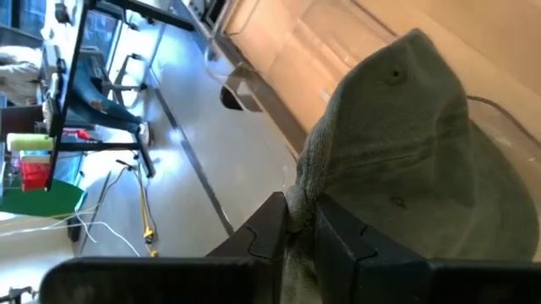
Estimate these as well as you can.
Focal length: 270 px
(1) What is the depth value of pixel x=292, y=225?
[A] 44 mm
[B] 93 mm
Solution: B
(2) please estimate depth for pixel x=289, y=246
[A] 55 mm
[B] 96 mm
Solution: B
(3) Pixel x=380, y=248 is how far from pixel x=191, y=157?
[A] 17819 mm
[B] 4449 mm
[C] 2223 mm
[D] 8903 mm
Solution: C
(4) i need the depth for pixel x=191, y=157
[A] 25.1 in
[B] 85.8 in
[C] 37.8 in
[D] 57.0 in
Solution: B
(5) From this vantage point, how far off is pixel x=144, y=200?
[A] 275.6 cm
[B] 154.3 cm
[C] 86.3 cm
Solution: A
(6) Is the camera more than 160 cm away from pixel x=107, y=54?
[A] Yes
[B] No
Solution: A
